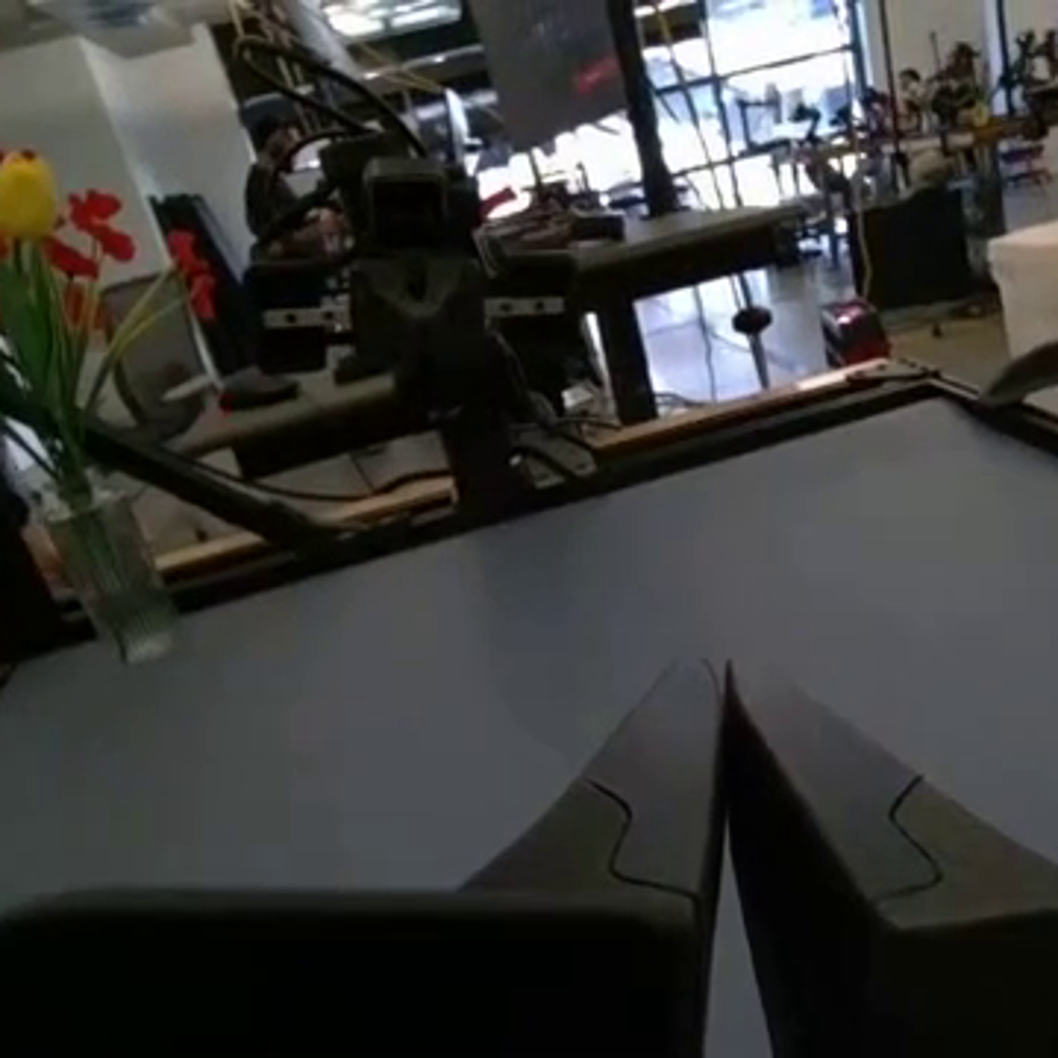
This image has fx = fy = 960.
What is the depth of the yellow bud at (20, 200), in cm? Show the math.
True size ≈ 4.4 cm
Edges: (20, 154), (20, 236)
Apparent size = 236 - 154 = 82 px
Depth = focal length * true size / apparent size = 960 * 4.4 / 82 = 51.5 cm
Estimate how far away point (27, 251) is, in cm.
55.0
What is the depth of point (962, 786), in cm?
35.0
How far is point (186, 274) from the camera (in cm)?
66.5
